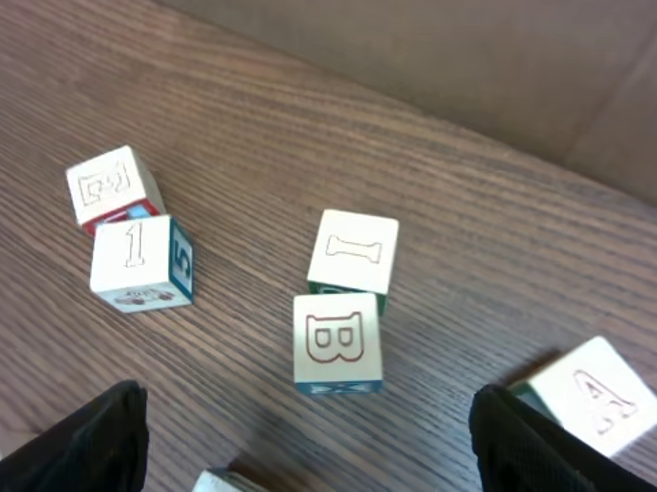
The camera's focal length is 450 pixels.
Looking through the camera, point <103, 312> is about 19.3 cm away.
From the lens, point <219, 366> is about 18.0 cm away.
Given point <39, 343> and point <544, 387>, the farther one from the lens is point <39, 343>.
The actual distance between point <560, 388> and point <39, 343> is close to 20.4 cm.
